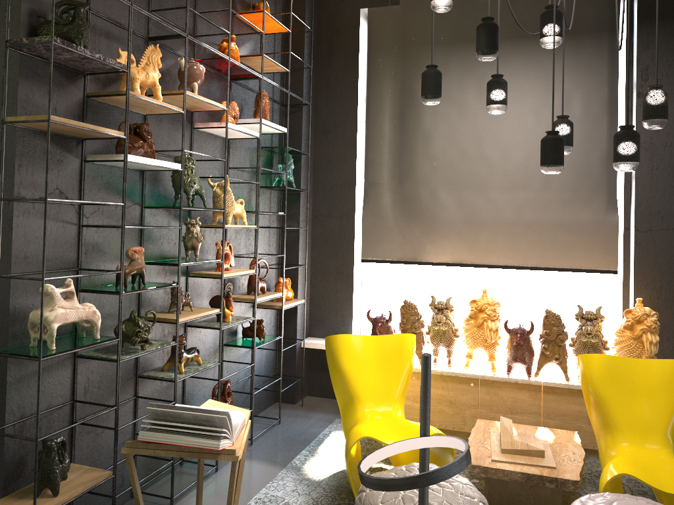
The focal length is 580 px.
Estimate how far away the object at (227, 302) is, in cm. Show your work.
Endpoints: (227, 283), (229, 321)
Real size ≈ 27.4 cm
Size in the image = √((229 − 227)² + (321 − 283)²) = 38 px
Depth = focal length × real size ÷ size in the image = 580 × 27.4 ÷ 38 = 418.2 cm
